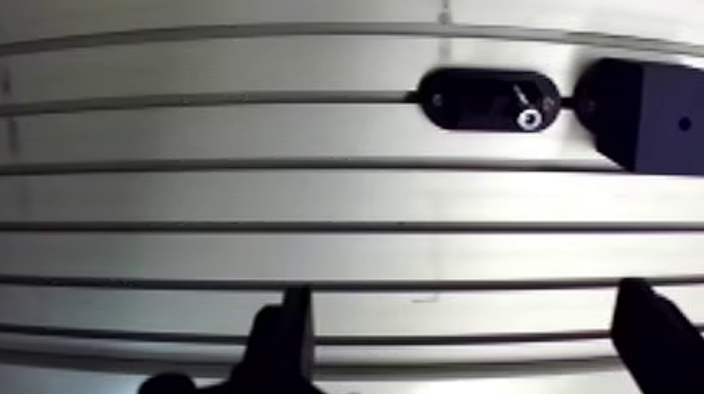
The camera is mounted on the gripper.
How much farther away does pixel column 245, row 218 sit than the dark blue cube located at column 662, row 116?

~0.092 m

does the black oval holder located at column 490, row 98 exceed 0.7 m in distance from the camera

No

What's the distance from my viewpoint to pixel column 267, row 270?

~0.492 m

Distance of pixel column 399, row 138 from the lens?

~0.464 m

